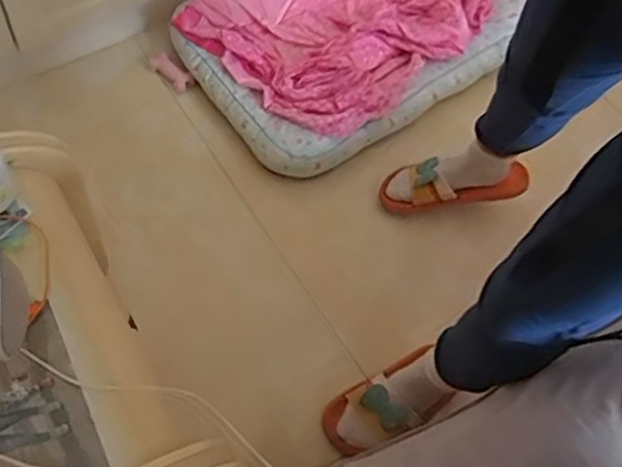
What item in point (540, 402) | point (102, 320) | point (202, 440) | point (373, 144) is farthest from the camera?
point (373, 144)

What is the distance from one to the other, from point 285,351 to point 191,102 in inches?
23.26

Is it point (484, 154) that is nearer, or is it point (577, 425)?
point (577, 425)

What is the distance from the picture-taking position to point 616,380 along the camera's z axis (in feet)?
2.533

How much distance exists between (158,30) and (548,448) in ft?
4.025

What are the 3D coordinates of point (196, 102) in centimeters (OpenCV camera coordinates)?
(-26.7, -30.3, 146.1)

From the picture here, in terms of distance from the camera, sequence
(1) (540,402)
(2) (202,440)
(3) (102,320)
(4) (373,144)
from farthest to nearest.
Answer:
(4) (373,144) > (3) (102,320) > (1) (540,402) > (2) (202,440)

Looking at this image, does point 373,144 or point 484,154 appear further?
point 373,144

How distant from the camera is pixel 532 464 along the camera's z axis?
71.8 cm

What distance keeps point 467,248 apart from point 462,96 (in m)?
0.347

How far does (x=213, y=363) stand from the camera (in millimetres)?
1321

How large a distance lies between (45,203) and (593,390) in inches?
35.84

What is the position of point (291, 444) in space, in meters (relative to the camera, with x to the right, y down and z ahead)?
(-0.049, 0.401, 1.300)

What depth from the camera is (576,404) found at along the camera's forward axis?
30.03 inches

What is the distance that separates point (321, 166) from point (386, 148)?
193 mm

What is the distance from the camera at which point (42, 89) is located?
1399mm

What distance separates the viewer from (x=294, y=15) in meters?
1.564

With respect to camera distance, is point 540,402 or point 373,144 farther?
point 373,144

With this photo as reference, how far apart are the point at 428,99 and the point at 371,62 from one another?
0.153 metres

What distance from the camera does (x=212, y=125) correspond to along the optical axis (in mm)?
1432

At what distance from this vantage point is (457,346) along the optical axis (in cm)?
108.8

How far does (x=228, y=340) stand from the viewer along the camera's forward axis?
1347 millimetres

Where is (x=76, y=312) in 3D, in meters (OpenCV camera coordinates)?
(-0.460, 0.157, 1.215)
